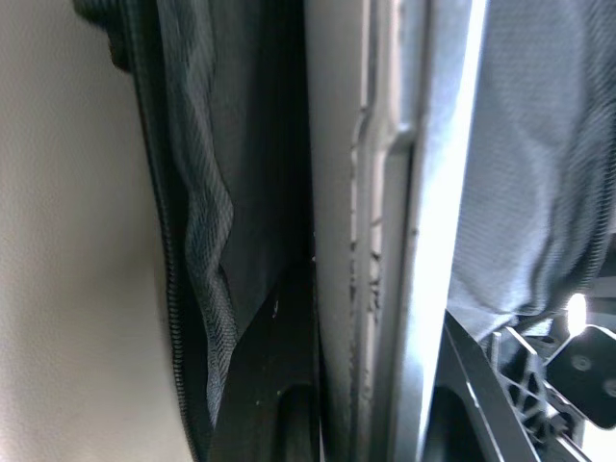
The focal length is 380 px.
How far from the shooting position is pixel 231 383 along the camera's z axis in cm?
6.0

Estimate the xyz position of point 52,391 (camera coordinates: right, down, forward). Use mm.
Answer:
(-60, 37, 86)

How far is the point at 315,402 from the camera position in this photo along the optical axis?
0.059 meters

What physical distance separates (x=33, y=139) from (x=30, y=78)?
0.036 ft

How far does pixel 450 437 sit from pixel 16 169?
0.300 feet

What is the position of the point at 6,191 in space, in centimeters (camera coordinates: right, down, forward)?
(-5.8, -0.8, 7.1)

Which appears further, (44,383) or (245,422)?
(44,383)

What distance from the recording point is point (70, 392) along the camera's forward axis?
0.088m

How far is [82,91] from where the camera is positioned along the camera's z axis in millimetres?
71

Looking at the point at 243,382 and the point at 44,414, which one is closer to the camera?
the point at 243,382

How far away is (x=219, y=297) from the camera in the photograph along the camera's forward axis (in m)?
0.080

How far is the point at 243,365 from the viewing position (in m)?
0.062

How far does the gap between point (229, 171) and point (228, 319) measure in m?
0.032

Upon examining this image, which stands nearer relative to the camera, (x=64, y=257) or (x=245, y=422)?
(x=245, y=422)

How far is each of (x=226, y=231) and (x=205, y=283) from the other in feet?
0.040

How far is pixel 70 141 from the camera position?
0.242ft

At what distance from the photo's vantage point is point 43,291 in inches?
3.14

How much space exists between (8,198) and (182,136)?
0.037 metres

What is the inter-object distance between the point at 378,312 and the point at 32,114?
0.072m

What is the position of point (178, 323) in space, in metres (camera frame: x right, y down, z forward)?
(-0.029, 0.020, 0.083)

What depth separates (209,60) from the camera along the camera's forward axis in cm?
6.3
